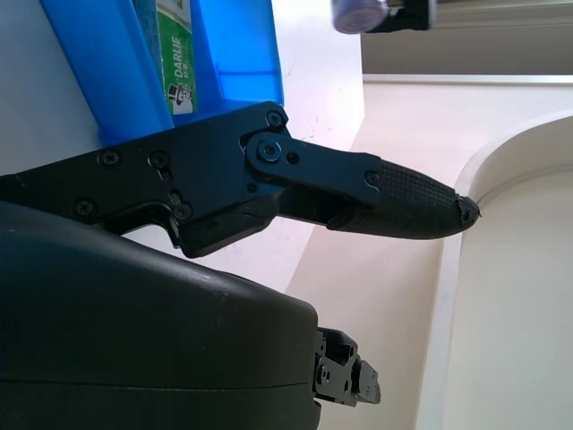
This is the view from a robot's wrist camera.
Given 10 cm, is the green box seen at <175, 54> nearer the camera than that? No.
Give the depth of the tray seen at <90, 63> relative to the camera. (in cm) About 21.3 cm.
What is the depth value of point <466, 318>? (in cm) About 80.0 cm.
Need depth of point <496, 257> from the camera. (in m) About 0.865 m.
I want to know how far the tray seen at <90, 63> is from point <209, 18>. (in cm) About 14.9 cm.
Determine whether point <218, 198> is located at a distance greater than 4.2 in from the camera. No.
